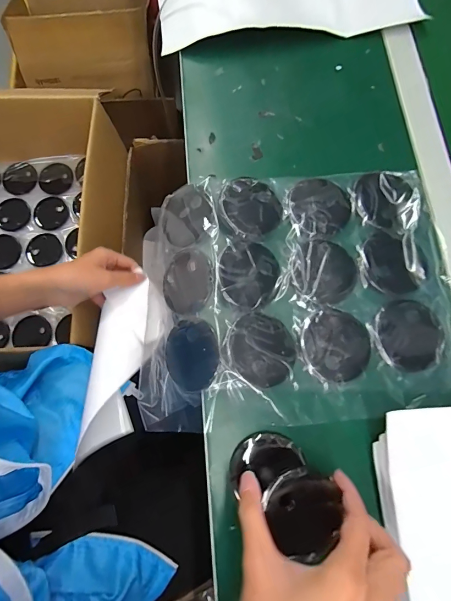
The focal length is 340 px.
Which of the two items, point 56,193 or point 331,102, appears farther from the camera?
point 56,193

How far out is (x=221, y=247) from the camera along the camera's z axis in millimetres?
374

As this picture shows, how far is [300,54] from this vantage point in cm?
47.1

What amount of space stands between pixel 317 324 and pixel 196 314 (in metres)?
0.133

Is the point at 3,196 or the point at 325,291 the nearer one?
the point at 325,291

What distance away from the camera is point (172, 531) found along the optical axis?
463 millimetres

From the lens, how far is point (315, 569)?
0.265m

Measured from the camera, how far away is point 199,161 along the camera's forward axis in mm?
420

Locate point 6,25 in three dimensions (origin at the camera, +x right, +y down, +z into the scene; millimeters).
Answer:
(-539, -678, 731)

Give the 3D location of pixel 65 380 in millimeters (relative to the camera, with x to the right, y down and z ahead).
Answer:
(-229, 112, 459)

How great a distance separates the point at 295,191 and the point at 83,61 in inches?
31.35

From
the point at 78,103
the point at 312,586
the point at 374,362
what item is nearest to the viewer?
the point at 312,586

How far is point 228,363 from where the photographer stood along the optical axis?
348mm

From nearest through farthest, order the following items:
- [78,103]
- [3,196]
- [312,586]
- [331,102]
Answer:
[312,586], [331,102], [78,103], [3,196]

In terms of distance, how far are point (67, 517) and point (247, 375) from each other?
30.6 centimetres

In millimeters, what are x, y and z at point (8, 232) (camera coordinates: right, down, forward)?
(-473, -149, 672)

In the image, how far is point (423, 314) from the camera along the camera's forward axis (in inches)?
15.87

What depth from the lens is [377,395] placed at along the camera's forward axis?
37.8cm

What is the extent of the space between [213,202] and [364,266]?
18.9cm

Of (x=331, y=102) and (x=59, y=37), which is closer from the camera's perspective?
(x=331, y=102)

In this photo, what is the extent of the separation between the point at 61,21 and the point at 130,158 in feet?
1.423

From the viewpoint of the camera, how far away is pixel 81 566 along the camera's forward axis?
398 millimetres

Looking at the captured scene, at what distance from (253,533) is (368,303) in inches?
10.08
